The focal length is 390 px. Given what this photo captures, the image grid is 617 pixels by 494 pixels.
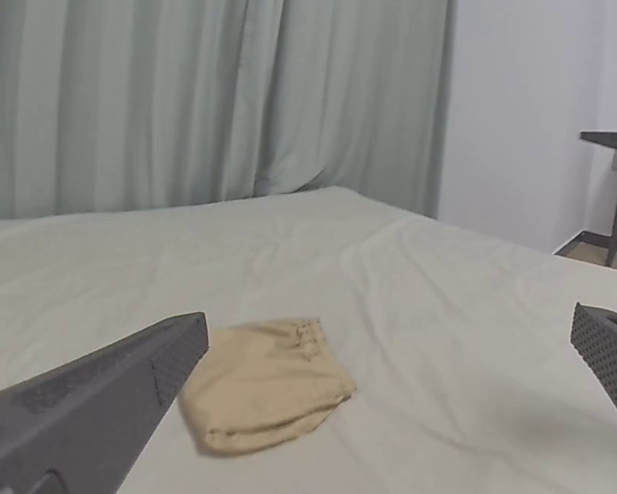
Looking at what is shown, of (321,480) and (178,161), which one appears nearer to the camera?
(321,480)

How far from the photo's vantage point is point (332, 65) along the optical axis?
1.613 meters

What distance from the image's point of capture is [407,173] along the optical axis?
2.181m

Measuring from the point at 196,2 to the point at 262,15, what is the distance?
253 millimetres

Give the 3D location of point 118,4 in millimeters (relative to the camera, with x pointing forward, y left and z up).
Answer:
(1033, 637, 706)

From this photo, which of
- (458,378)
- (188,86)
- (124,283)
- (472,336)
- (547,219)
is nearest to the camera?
(458,378)

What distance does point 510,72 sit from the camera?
6.056 feet

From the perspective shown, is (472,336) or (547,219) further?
(547,219)

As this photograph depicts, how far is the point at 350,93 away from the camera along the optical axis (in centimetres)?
174.5

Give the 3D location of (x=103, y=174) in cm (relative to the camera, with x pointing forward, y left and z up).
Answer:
(124.7, 68.4, 20.3)

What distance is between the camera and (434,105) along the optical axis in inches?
83.39

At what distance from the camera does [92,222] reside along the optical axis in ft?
3.841

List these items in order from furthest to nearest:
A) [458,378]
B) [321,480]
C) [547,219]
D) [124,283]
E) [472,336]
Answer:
[547,219] → [124,283] → [472,336] → [458,378] → [321,480]

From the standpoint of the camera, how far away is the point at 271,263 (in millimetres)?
1053

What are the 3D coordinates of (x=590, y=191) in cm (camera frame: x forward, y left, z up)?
(219.2, -185.5, 26.9)

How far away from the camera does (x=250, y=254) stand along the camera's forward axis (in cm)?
110.3

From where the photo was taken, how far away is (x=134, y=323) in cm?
74.2

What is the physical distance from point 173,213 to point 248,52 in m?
0.647

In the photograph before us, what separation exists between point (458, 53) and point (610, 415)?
211.2 centimetres

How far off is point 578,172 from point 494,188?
0.550 m

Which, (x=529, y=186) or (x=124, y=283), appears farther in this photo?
(x=529, y=186)

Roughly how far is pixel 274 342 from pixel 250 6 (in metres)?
1.209

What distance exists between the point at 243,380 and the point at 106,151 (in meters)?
0.985
